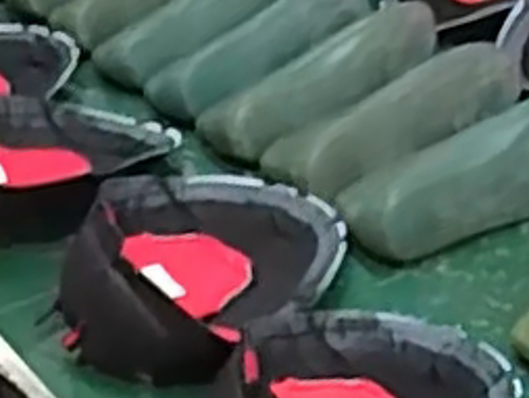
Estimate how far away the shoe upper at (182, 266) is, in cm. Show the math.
Edge pixels: (58, 279), (335, 279)
Physical size ≈ 20.8 cm
Apparent size = 335 - 58 = 277 px
Focal length ≈ 1240 px
Distance from the camera = focal length × physical size / apparent size = 1240 × 20.8 / 277 = 93.1 cm
